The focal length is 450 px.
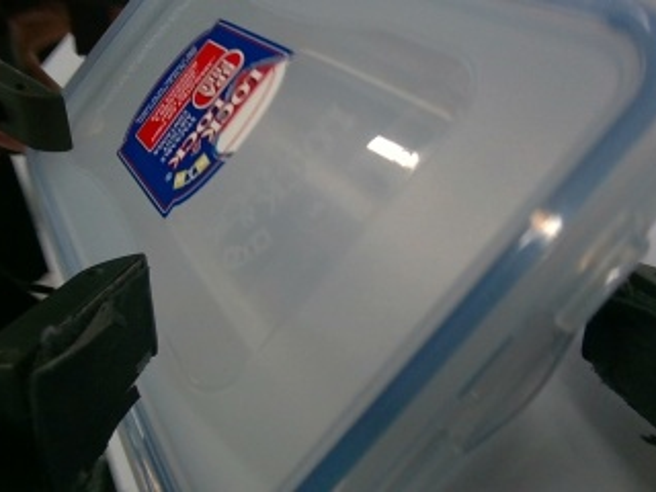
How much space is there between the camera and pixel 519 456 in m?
0.116

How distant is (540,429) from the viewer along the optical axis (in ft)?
0.379

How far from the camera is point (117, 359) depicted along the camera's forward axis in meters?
0.068

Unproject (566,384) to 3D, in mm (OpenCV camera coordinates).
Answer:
(60, 35, 111)

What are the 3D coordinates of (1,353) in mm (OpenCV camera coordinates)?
(-38, 13, 51)

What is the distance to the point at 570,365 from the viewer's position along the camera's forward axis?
10.3 centimetres

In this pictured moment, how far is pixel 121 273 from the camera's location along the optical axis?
72mm

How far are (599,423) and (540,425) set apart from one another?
0.54 inches

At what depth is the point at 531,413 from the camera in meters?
0.114

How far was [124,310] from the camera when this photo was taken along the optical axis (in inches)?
2.75

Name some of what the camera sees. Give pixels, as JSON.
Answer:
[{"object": "red-and-blue label", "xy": [201, 111]}]

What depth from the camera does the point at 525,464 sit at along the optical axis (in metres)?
0.114
